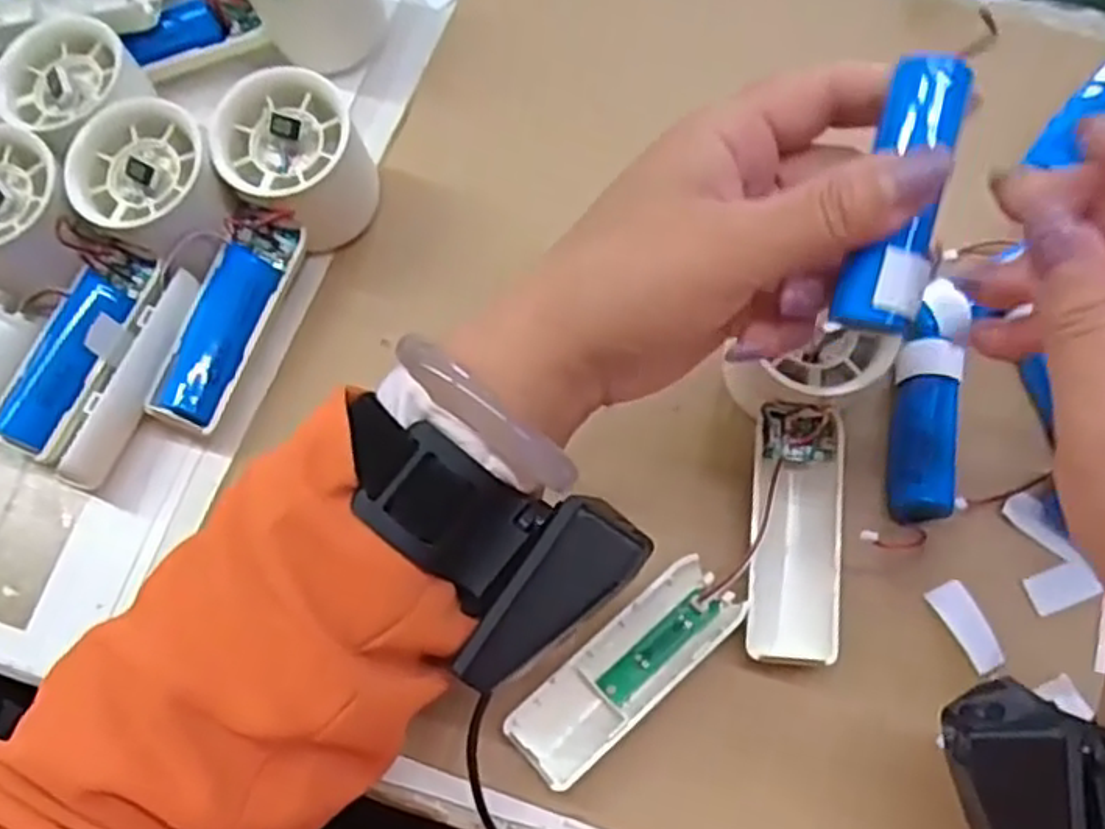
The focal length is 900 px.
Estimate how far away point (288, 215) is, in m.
0.345
